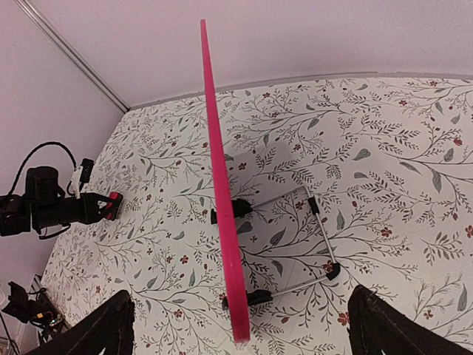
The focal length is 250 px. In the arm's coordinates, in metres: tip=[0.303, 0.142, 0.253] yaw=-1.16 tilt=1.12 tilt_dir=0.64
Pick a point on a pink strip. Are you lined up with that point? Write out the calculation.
Pink strip: pixel (229, 238)
Going straight down, the gripper lands at: (324, 318)
Gap right in the image ≈ 0.006 m (as if seen from straight overhead; perspective puts the point's pixel left of the landing spot)
Gap up in the image ≈ 0.021 m
Image right, in the arm's axes = (cos(yaw), sin(yaw)) = (cos(-1.16), sin(-1.16)) = (0.399, -0.917)
Image up, in the arm's axes = (-sin(yaw), cos(yaw)) = (0.917, 0.399)
Move = gap right × image right + gap up × image up = 0.006 × (0.399, -0.917) + 0.021 × (0.917, 0.399) = (0.022, 0.003) m
Target = tip + move = (0.303, 0.142) + (0.022, 0.003) = (0.325, 0.145) m
Length of the move = √(0.022² + 0.003²) = 0.022 m
Lined up (within 0.02 m)? 0.022 ≥ 0.02, so no
